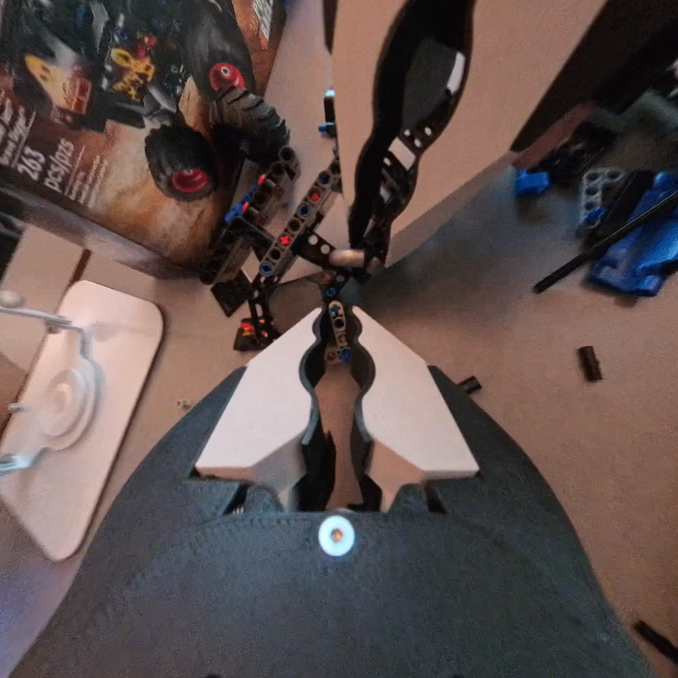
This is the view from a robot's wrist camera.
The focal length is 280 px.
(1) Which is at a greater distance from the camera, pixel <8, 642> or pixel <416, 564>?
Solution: Farther: pixel <8, 642>
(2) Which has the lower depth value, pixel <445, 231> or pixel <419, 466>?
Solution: That's pixel <419, 466>.
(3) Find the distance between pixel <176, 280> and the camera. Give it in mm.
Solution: Its depth is about 258 mm.
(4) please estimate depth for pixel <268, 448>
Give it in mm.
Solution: Close to 68 mm.
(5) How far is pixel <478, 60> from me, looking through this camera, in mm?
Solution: I'd estimate 70 mm.
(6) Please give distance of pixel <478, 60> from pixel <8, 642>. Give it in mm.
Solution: Somewhere around 490 mm.
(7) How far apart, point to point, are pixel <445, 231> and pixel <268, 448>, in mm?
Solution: Roughly 162 mm in a straight line.
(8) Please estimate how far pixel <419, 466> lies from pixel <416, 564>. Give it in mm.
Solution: Around 20 mm, point to point.
